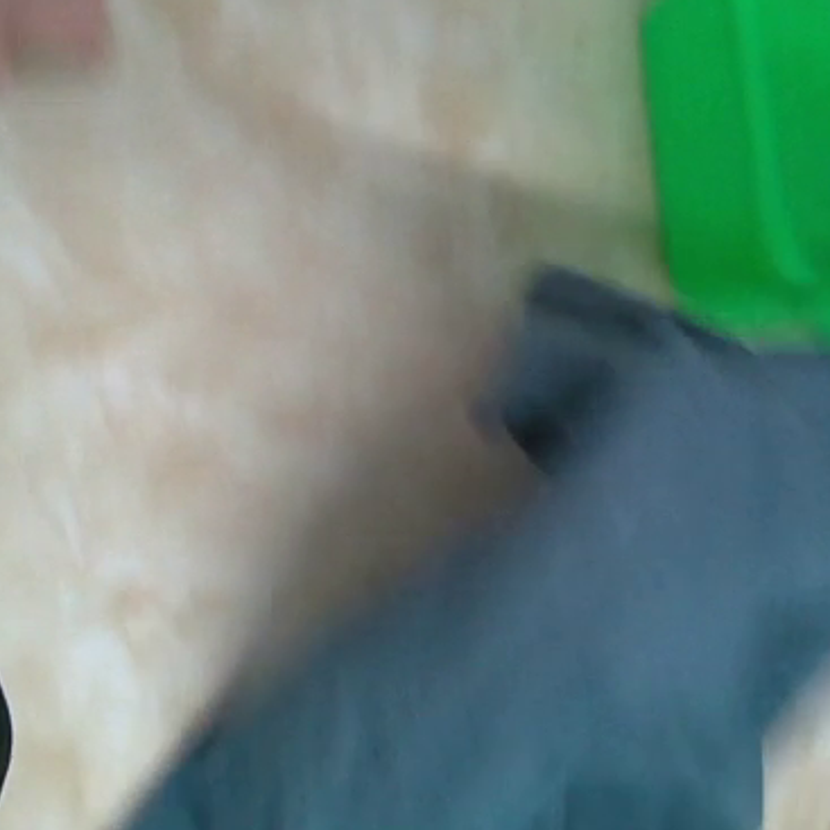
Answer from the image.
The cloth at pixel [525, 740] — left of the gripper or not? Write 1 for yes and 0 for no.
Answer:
0
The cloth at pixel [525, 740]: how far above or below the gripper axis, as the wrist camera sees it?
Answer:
Down 13.2 centimeters.
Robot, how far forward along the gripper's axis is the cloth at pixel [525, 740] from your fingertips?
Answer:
11.4 centimeters.
